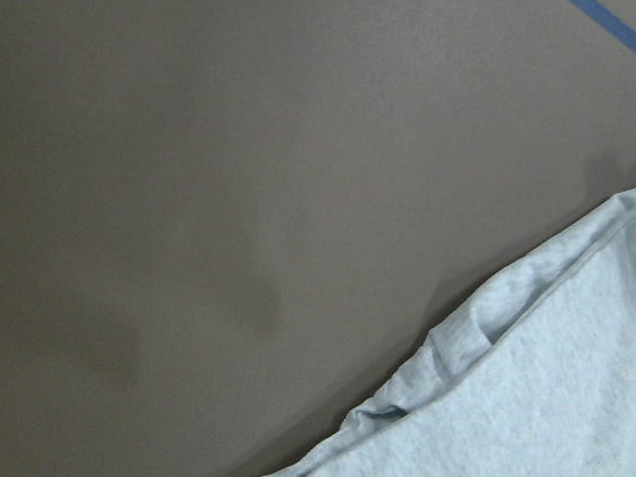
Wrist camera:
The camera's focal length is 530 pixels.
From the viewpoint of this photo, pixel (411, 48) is 231 mm away.
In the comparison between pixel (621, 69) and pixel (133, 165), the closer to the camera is pixel (133, 165).
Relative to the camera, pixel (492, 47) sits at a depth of 247 mm.
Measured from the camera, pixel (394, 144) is 231 mm away.
